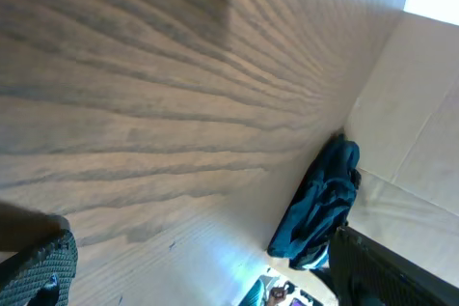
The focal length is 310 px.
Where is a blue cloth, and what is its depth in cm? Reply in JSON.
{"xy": [318, 209], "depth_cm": 62.8}
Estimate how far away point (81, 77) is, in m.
0.075
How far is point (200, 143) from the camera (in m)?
0.147
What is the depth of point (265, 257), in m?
0.705
